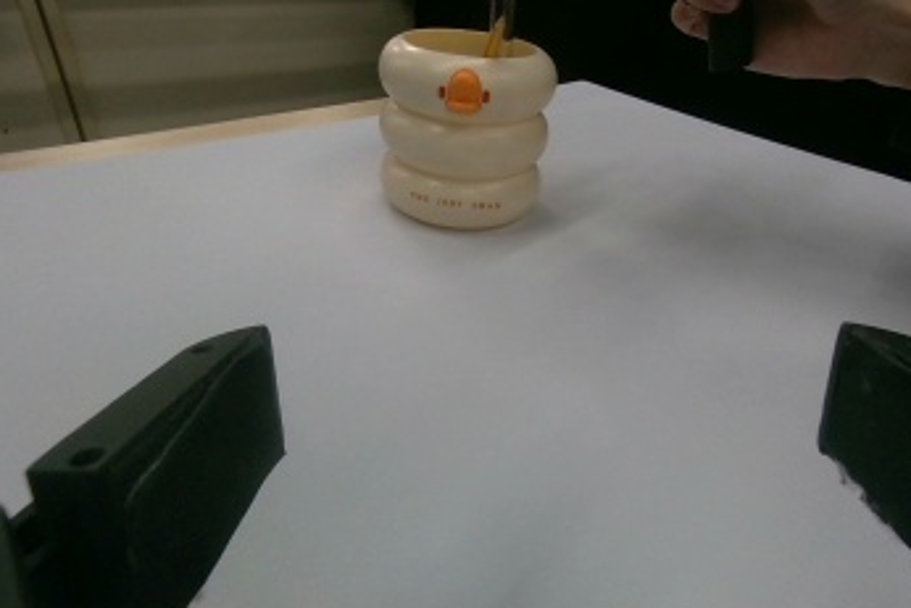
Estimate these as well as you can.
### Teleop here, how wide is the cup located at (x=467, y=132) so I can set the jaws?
The cup located at (x=467, y=132): about 0.097 meters.

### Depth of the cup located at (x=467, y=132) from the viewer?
Maybe 0.312 meters.

